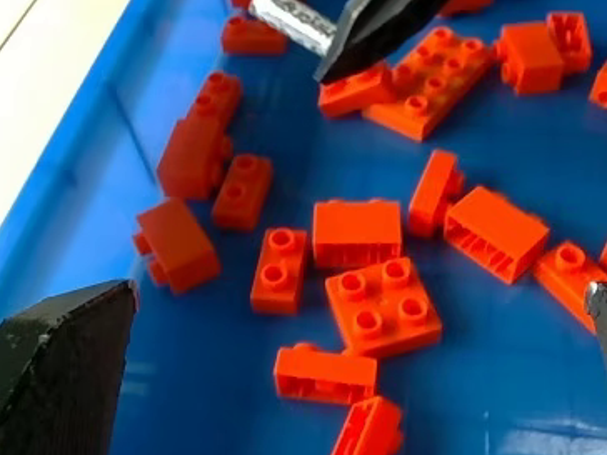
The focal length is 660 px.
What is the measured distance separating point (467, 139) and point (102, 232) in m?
0.144

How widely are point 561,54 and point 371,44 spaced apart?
0.328 ft

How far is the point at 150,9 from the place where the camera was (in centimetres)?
24.8

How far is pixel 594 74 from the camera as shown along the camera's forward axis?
0.930 ft

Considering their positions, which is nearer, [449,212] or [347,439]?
[347,439]

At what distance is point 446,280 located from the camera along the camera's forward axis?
22.4 centimetres

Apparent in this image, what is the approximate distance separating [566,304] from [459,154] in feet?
0.248

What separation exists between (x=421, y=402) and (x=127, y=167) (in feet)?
0.416

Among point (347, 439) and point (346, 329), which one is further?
point (346, 329)

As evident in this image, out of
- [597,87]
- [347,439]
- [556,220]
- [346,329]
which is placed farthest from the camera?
[597,87]

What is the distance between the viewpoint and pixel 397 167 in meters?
0.256

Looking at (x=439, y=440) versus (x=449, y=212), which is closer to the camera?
(x=439, y=440)

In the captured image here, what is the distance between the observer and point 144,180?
0.243 m

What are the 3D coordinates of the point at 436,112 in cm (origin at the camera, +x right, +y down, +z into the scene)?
(5.2, -4.5, 26.2)

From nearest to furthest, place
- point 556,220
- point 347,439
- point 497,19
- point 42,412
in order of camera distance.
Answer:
point 42,412, point 347,439, point 556,220, point 497,19

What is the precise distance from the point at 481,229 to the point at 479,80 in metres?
0.094

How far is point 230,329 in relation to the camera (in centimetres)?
22.0

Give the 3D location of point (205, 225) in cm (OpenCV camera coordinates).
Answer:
(-3.6, 0.0, 24.5)

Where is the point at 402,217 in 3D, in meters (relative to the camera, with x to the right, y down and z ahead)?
(0.036, -0.003, 0.240)

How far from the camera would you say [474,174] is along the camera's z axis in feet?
0.826

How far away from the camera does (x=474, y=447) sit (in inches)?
7.38

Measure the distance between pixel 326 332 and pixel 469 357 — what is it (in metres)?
0.046

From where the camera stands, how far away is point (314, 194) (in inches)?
9.90
